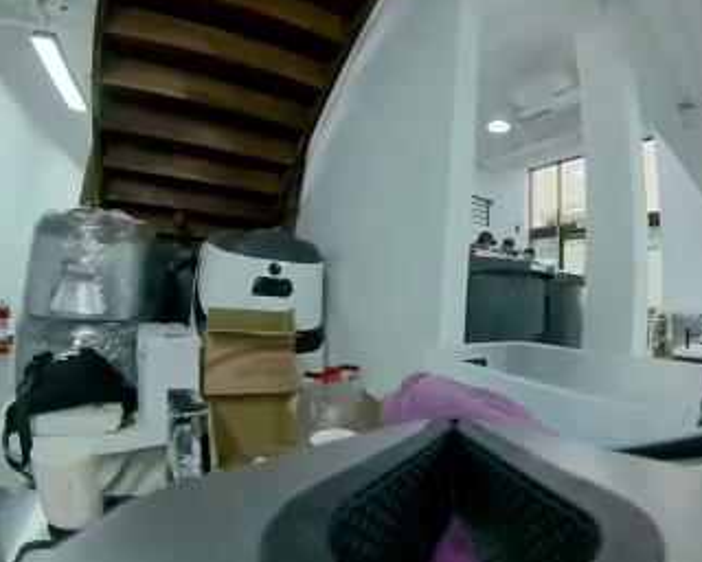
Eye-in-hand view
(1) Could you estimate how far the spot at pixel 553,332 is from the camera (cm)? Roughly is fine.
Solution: 152 centimetres
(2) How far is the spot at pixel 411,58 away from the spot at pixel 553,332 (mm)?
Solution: 1520 millimetres
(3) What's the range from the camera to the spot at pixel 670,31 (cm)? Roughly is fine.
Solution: 109 centimetres
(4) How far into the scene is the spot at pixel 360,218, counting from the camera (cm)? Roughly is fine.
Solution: 146 centimetres
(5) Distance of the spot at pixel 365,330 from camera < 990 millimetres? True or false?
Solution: False
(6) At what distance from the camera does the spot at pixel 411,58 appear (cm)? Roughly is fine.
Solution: 119 centimetres
